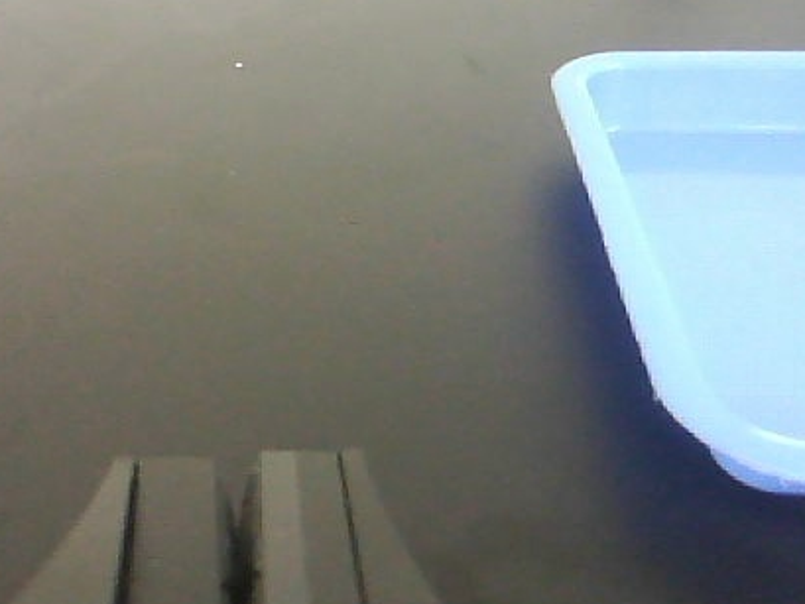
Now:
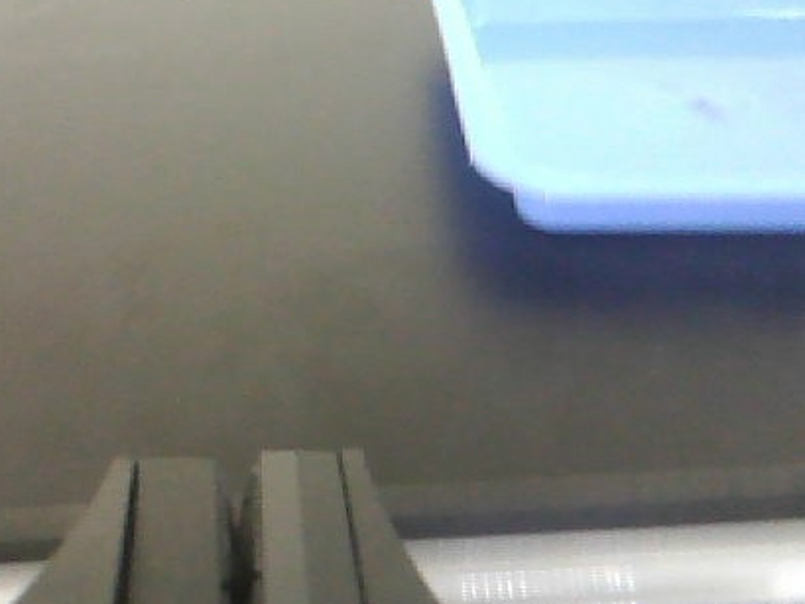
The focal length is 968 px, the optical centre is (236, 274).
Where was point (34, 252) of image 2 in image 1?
[42, 485]
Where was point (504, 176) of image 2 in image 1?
[706, 415]
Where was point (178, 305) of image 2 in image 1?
hidden
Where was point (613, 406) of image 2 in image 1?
out of view
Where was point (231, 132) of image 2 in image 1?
[303, 287]
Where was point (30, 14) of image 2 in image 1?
[54, 96]
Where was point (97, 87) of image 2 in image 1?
[132, 208]
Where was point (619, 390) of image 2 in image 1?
out of view
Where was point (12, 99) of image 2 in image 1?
[26, 223]
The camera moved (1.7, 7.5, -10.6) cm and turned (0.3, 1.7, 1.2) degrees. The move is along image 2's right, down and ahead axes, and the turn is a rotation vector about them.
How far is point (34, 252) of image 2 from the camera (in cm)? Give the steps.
Match in image 1: (42, 485)
Lens distortion: small
Without the rotation = (42, 485) rotated by (-0.3, -1.7, -1.2) degrees = (16, 496)
Disparity in y = 496 − 252 = 244 px
Pixels from centre = 496 − 274 = 222 px
Depth = (focal length × move down − pixels from centre × move ahead) ÷ disparity = (968 × 7.5 − 222 × (-10.6)) ÷ 244 = (7260 − (-2353.2)) ÷ 244 = 9613.2 ÷ 244 = 39.4 cm
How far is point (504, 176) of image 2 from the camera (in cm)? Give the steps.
Match in image 1: (706, 415)
Lens distortion: small
Without the rotation = (706, 415) rotated by (-0.3, -1.7, -1.2) degrees = (674, 409)
Disparity in y = 409 − 176 = 233 px
Pixels from centre = 409 − 274 = 135 px
Depth = (focal length × move down − pixels from centre × move ahead) ÷ disparity = (968 × 7.5 − 135 × (-10.6)) ÷ 233 = (7260 − (-1431)) ÷ 233 = 8691 ÷ 233 = 37.3 cm
